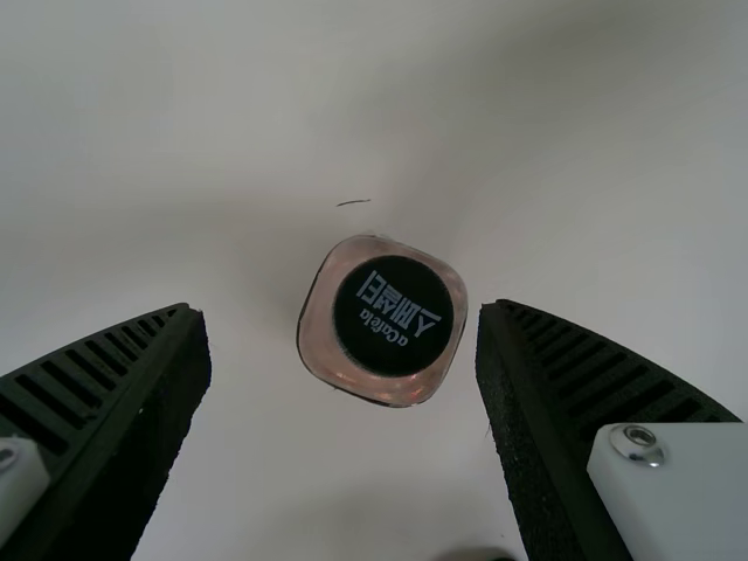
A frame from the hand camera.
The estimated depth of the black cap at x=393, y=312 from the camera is 149 mm.
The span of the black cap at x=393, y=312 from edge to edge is 39 mm.
